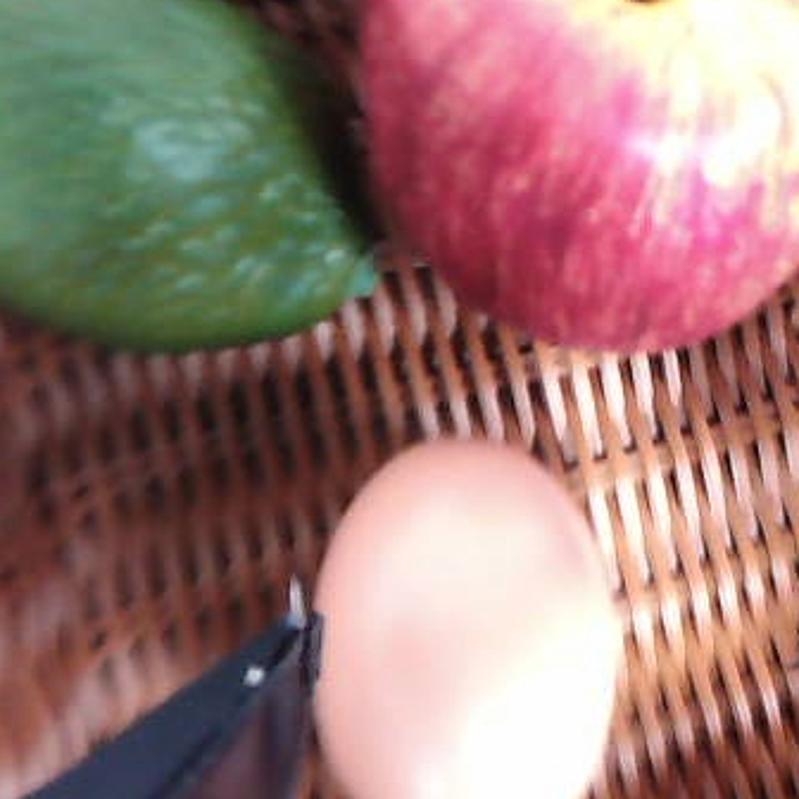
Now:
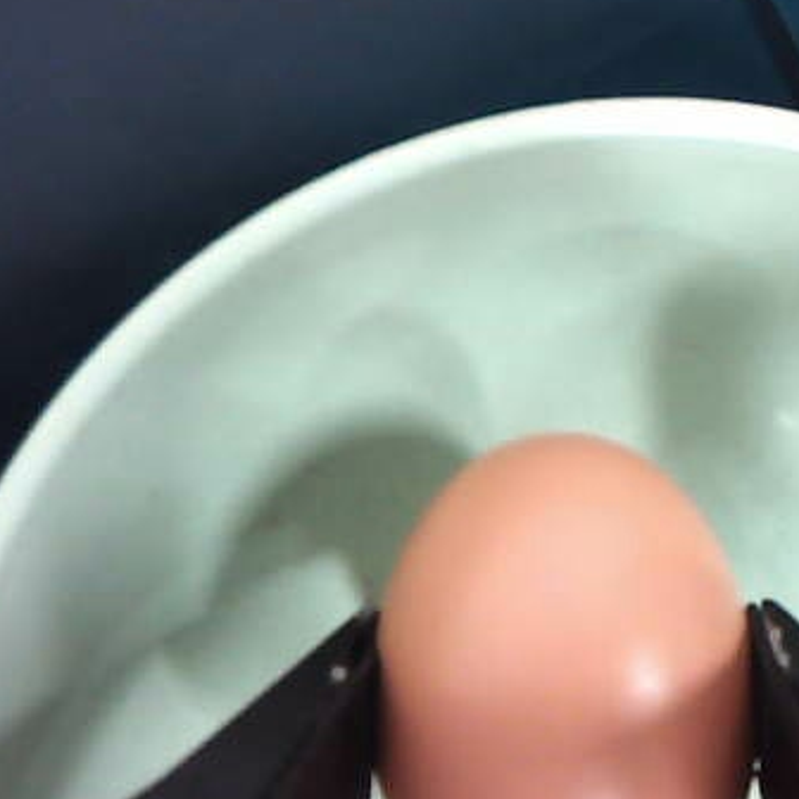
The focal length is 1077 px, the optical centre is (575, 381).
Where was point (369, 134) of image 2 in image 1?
out of view
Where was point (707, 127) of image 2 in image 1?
out of view
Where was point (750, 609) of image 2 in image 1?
on the gripper
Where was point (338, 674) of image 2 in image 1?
on the gripper
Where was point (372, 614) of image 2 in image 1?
on the gripper
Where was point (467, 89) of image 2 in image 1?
out of view
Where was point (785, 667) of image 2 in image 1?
on the gripper
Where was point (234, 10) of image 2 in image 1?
out of view
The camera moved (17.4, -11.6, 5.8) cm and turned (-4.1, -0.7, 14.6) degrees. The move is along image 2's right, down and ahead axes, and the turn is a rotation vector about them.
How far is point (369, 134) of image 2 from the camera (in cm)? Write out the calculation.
In image 1: out of view, so can't triangulate
Depth ≈ 15.3 cm
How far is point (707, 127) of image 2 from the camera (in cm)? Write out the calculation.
In image 1: out of view, so can't triangulate
Depth ≈ 10.0 cm
